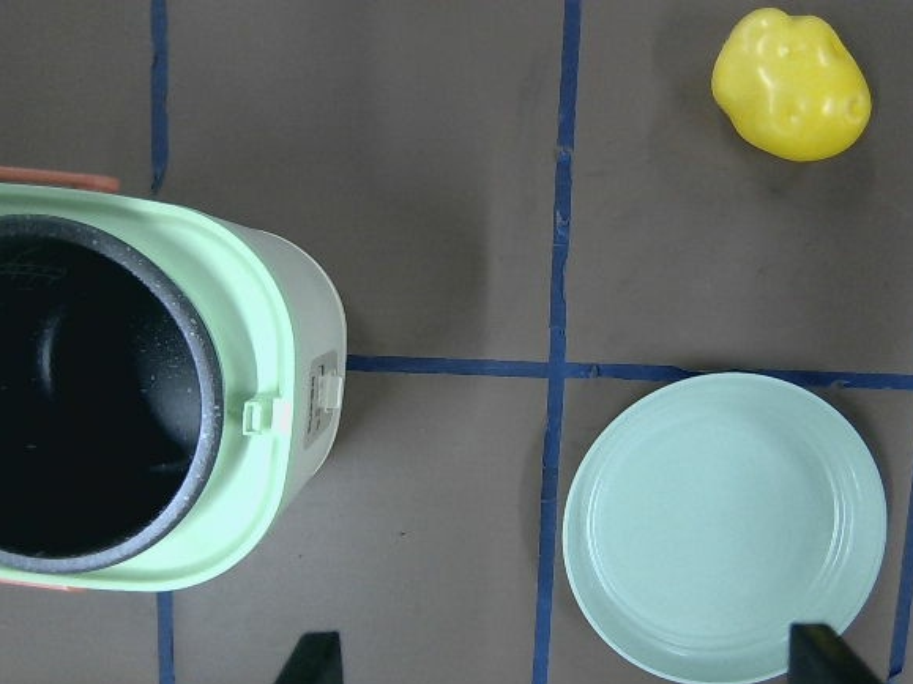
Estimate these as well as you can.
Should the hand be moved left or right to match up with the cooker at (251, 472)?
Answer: Left.
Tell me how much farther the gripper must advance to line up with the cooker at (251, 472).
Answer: 13.8 cm.
